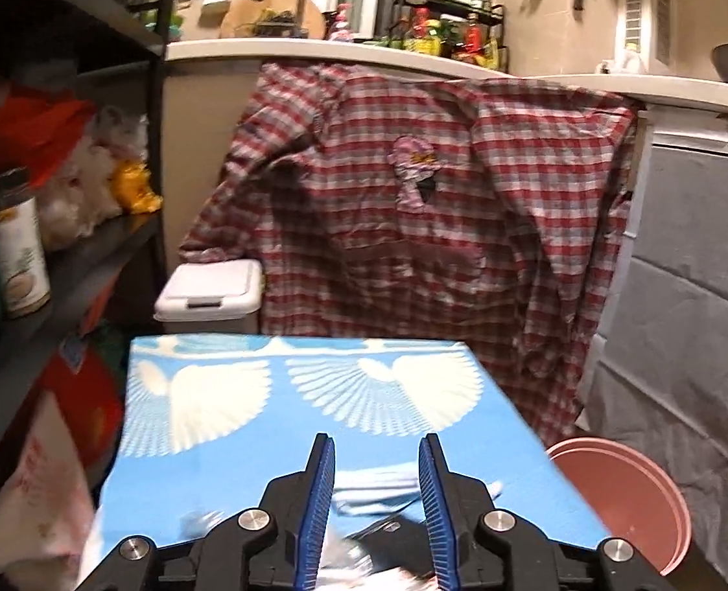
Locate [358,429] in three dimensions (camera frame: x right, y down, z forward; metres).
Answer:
(-0.006, 0.149, 0.430)

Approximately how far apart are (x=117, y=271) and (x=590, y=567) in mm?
631

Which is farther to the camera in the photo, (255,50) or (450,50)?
(450,50)

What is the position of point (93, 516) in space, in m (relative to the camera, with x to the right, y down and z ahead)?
(-0.365, 0.276, 0.375)

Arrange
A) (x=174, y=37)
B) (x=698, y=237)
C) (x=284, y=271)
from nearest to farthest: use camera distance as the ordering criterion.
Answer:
1. (x=698, y=237)
2. (x=284, y=271)
3. (x=174, y=37)

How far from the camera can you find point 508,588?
0.167 ft

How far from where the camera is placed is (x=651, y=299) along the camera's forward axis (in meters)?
0.503

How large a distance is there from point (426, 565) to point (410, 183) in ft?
2.193

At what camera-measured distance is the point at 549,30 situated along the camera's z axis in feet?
3.191

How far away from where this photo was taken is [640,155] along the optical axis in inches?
20.36

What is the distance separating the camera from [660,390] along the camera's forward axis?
471 mm

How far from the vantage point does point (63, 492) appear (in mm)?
334

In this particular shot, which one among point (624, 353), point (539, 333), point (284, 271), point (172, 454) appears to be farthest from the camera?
point (284, 271)

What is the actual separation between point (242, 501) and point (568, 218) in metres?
0.619

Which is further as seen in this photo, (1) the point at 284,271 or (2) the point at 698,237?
(1) the point at 284,271

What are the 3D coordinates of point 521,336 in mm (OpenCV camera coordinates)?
(297, 72, 711)

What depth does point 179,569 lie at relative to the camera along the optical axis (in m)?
0.060

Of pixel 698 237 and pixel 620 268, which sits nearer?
pixel 698 237

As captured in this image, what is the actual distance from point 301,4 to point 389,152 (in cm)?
73.7

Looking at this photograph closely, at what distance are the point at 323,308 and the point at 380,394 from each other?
0.454m

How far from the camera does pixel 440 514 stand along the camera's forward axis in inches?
3.10

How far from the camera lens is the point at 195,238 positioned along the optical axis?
31.19 inches

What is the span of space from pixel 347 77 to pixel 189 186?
15.50 inches
